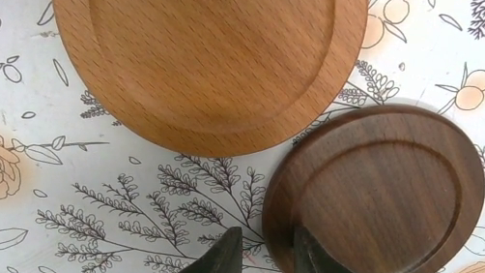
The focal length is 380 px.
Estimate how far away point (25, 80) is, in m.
0.118
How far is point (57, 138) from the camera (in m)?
0.129
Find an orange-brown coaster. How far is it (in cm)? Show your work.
Pixel: (208, 38)
Endpoints: (68, 54), (358, 54)
Size in the image = 358 - 68 = 290 px
Actual size ~ 8.7 cm
Distance = focal length * actual size / size in the image = 380 * 8.7 / 290 = 11.4 cm
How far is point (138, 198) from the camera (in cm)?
14.3
